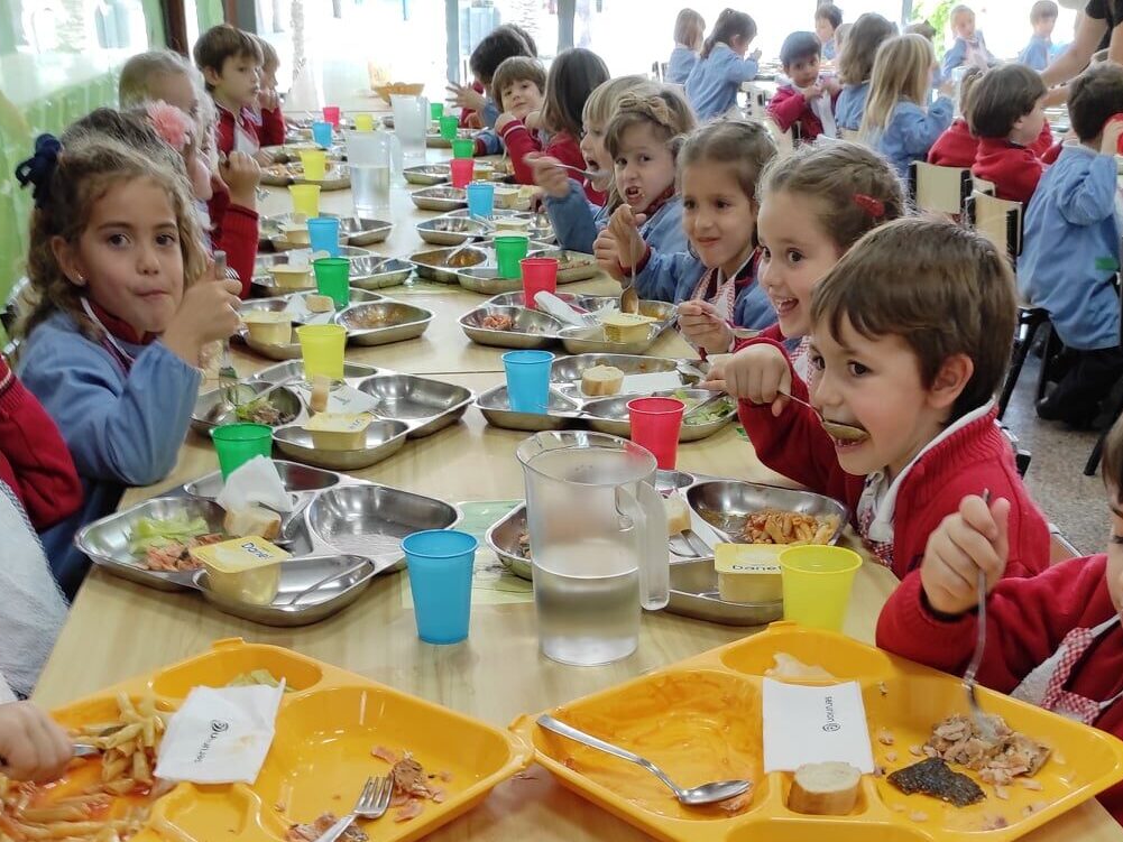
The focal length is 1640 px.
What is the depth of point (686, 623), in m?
1.25
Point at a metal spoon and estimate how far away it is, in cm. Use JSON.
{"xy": [646, 764], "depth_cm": 104.3}
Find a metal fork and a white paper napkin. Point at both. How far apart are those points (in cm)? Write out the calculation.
Metal fork: pixel (979, 649), depth: about 112.7 cm
White paper napkin: pixel (219, 734), depth: about 107.9 cm
Gap across the image: about 51.6 cm
Depth gap = 112.7 - 107.9 = 4.8 cm
Straight-line distance = sqrt(gap across the image^2 + depth gap^2) = sqrt(51.6^2 + 4.8^2) = 51.8 cm
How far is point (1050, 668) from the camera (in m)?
1.21
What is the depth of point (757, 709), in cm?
111.6
